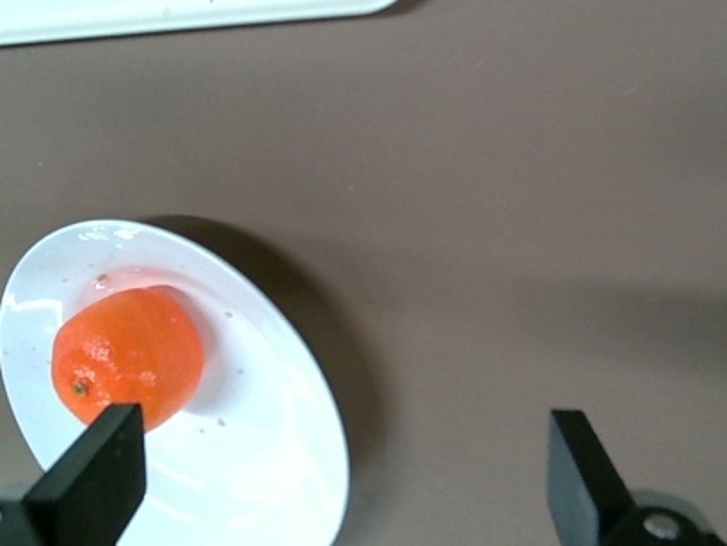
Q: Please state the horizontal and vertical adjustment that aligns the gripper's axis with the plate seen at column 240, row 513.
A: 3.0 inches to the left and 6.3 inches down, then it's aligned.
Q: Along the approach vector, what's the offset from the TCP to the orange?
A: 6.7 inches from the fingertips.
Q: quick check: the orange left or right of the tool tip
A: I'd say left.
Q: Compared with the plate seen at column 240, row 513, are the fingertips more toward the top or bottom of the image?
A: The fingertips are closer to the top edge than the plate seen at column 240, row 513.
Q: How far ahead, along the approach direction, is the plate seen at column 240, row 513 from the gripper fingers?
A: About 8.3 inches, forward only.
